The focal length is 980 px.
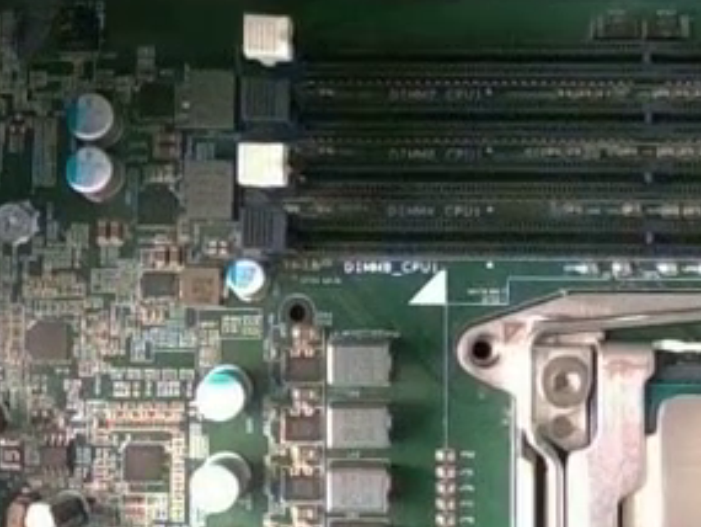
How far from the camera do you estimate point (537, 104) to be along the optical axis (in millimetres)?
167

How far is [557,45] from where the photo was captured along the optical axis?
167 millimetres

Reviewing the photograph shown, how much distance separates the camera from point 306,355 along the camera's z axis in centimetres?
16.9

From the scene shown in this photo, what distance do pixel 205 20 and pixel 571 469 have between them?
0.099m

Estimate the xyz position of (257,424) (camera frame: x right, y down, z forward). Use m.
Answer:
(-0.016, 0.028, 0.169)

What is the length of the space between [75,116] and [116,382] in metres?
0.046

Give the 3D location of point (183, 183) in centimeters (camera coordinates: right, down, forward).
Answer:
(-2.9, -1.4, 17.0)

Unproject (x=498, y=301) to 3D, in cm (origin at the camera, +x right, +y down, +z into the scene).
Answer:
(2.5, 0.6, 16.8)

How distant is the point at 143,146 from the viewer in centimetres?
17.1

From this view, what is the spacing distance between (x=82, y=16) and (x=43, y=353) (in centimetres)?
5.9

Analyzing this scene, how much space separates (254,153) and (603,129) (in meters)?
0.060

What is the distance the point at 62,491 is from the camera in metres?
0.170

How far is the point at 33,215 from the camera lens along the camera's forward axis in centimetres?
17.1

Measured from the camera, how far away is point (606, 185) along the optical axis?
0.166m

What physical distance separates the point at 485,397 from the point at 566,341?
0.055 ft

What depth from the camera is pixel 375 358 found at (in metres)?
0.162

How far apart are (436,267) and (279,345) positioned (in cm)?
3.0

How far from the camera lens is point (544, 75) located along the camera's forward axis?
0.546 feet
